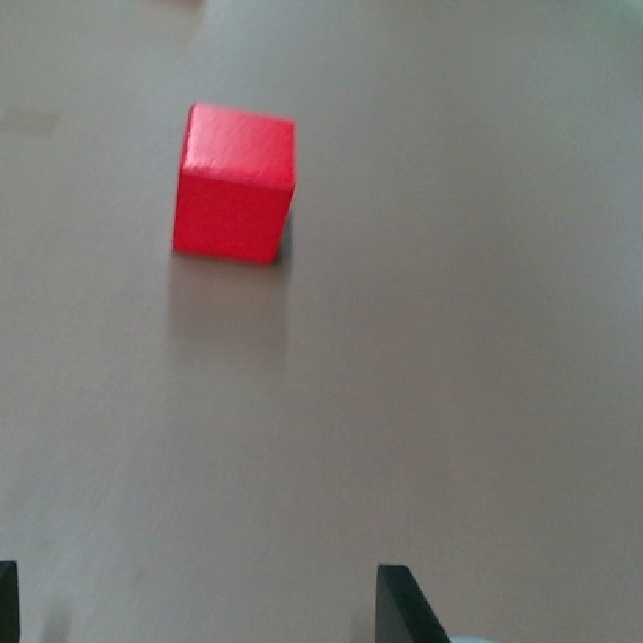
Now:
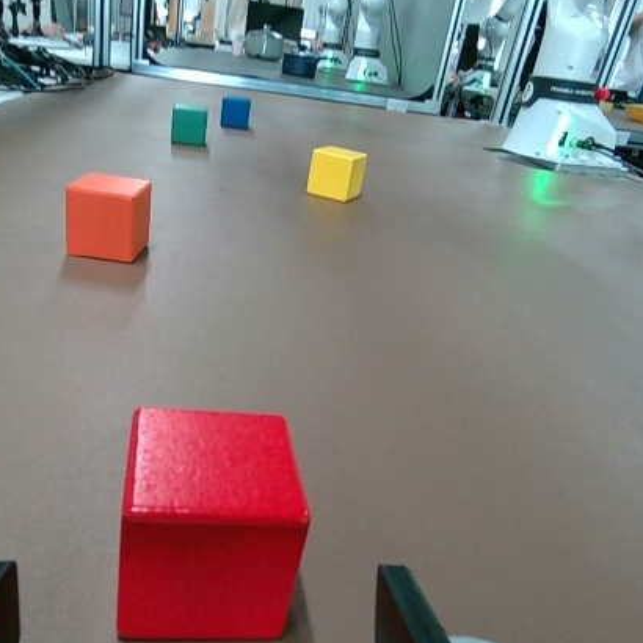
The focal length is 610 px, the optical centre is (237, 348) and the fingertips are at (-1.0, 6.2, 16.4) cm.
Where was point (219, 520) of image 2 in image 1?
[237, 180]
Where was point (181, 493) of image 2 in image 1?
[215, 161]
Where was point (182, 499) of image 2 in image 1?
[215, 165]
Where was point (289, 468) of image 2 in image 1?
[289, 154]
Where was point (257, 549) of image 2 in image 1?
[260, 202]
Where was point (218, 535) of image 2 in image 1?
[236, 189]
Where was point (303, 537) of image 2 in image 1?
[289, 198]
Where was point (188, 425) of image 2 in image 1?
[227, 119]
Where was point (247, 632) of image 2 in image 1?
[250, 258]
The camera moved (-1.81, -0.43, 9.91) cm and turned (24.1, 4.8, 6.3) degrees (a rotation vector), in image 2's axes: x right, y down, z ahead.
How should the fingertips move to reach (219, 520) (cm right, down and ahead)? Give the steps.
Same point in image 1: (237, 180)
Lens distortion: small
Without the rotation = (237, 180) rotated by (-24.1, -4.8, -6.3) degrees = (182, 445)
Shift in y = 445 - 520 = -75 px
Pixels from centre = 445 - 348 = 97 px
Depth = (focal length * move down - pixels from centre * move ahead) / shift = (610 * (-0.43) - 97 * 9.91) / (-75) = (-262.3 - 961.27) / (-75) = -1223.57 / (-75) = 16.3 cm
Right of the camera = (x - centre x) * depth / focal length = (219 - 237) * 16.3 / 610 = -0.5 cm
Down from the camera = (y - centre y) * depth / focal length = (520 - 348) * 16.3 / 610 = 4.6 cm
From the fingertips = (right, down, depth) - fingertips = (-0.5, 4.6, 16.3) - (-1.0, 6.2, 16.4) = (0.5, -1.6, -0.1) cm
Would the fingertips close on that exact spot? maybe
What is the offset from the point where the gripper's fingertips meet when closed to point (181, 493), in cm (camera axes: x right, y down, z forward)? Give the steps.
Same point in image 1: (215, 161)
Lens distortion: small
Without the rotation = (215, 161) rotated by (-24.1, -4.8, -6.3) degrees = (159, 429)
Shift in y = 429 - 493 = -64 px
Pixels from centre = 429 - 348 = 81 px
Depth = (focal length * move down - pixels from centre * move ahead) / shift = (610 * (-0.43) - 81 * 9.91) / (-64) = (-262.3 - 802.71) / (-64) = -1065.01 / (-64) = 16.6 cm
Right of the camera = (x - centre x) * depth / focal length = (181 - 237) * 16.6 / 610 = -1.5 cm
Down from the camera = (y - centre y) * depth / focal length = (493 - 348) * 16.6 / 610 = 3.9 cm
From the fingertips = (right, down, depth) - fingertips = (-1.5, 3.9, 16.6) - (-1.0, 6.2, 16.4) = (-0.5, -2.3, 0.2) cm
Would the fingertips close on that exact spot? no
